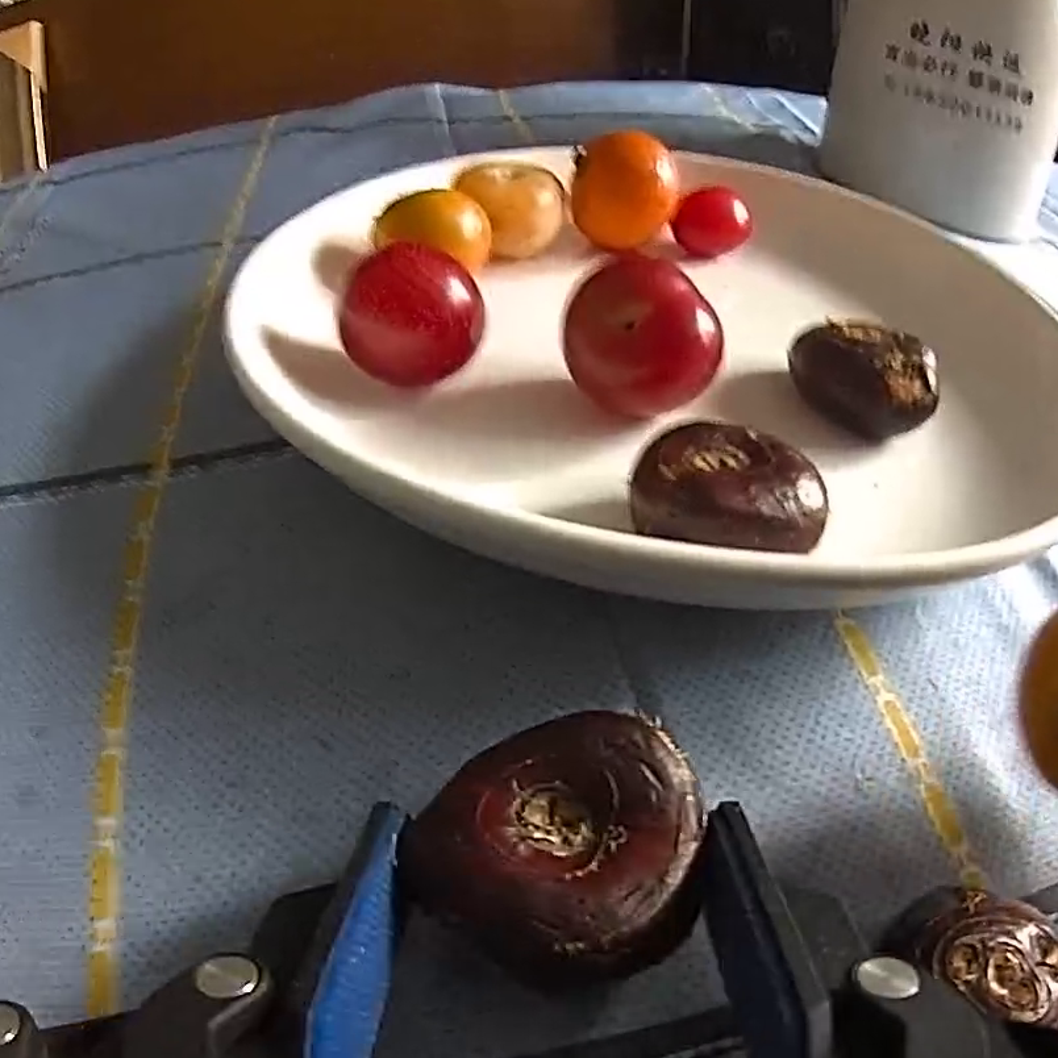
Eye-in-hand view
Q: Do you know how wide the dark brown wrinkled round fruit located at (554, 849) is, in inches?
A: approximately 1.6 in
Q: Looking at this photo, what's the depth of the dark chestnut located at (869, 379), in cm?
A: approximately 19.3 cm
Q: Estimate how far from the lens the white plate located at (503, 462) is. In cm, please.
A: approximately 19.5 cm
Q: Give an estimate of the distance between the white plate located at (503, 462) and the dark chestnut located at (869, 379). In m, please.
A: approximately 0.097 m
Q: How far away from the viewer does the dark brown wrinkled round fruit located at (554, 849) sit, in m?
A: approximately 0.108 m
